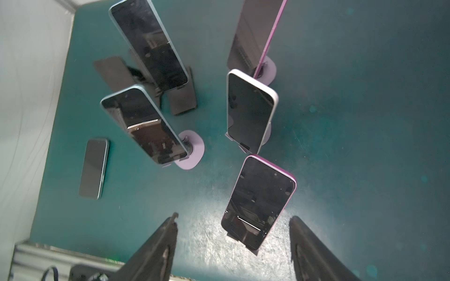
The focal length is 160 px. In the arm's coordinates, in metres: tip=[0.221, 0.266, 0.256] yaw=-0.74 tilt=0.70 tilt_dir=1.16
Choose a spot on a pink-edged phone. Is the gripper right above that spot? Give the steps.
Pink-edged phone: at (258, 202)
Going straight down, the gripper lands at: (256, 193)
Error right in the picture: about 0.002 m
Error up in the picture: about -0.012 m
Picture right, in the arm's axes = (cos(yaw), sin(yaw)) = (cos(-0.74), sin(-0.74)) = (0.738, -0.674)
Picture up, in the arm's axes = (-sin(yaw), cos(yaw)) = (0.674, 0.738)
Move = error right * picture right + error up * picture up = 0.002 * (0.738, -0.674) + (-0.012) * (0.674, 0.738) = (-0.007, -0.010) m
Target = tip + move = (0.221, 0.266) + (-0.007, -0.010) = (0.214, 0.256) m
Distance to move = sqrt((-0.007)^2 + (-0.010)^2) = 0.012 m
Lined up (within 0.02 m)? 0.012 < 0.02, so yes
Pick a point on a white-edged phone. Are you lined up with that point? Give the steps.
White-edged phone: at (248, 112)
Going straight down, the gripper lands at: (256, 193)
Error right in the picture: about -0.005 m
Error up in the picture: about 0.104 m
Picture right, in the arm's axes = (cos(yaw), sin(yaw)) = (cos(-0.74), sin(-0.74)) = (0.738, -0.674)
Picture up, in the arm's axes = (-sin(yaw), cos(yaw)) = (0.674, 0.738)
Move = error right * picture right + error up * picture up = -0.005 * (0.738, -0.674) + 0.104 * (0.674, 0.738) = (0.066, 0.080) m
Target = tip + move = (0.221, 0.266) + (0.066, 0.080) = (0.287, 0.346) m
Distance to move = sqrt(0.066^2 + 0.080^2) = 0.104 m
Lined up (within 0.02 m)? 0.104 >= 0.02, so no
